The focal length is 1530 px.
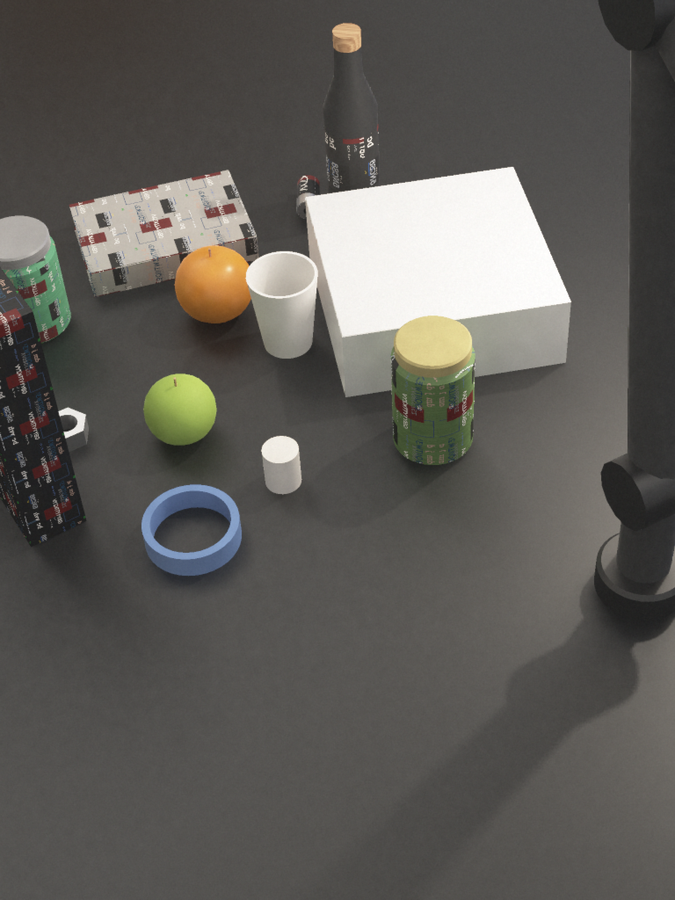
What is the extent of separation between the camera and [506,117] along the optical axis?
1.883 m

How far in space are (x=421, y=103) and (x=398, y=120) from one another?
0.152ft

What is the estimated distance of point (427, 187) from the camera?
1656 mm

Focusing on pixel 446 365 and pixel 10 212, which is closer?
pixel 446 365

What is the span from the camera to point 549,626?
4.441ft

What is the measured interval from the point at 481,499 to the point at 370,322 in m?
0.209

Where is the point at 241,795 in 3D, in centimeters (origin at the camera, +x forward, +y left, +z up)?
(125.1, 7.9, -28.3)

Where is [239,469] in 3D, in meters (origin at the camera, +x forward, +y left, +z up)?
(1.500, 0.096, -0.019)

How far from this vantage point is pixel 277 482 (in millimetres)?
1463

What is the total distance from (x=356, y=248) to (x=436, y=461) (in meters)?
0.259

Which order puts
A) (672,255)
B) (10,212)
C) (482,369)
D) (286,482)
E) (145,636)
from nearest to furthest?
(672,255) → (145,636) → (286,482) → (482,369) → (10,212)

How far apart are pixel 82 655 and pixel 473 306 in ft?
1.686

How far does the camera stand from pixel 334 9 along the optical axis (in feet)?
6.800

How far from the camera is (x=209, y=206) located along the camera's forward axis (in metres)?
1.733

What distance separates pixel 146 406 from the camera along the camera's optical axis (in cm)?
149.7

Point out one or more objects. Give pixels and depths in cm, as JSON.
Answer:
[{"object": "jar", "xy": [35, 272], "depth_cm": 156.8}, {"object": "cylinder", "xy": [281, 465], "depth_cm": 144.5}]

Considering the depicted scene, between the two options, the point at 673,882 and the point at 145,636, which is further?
the point at 145,636

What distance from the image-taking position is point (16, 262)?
155.2cm
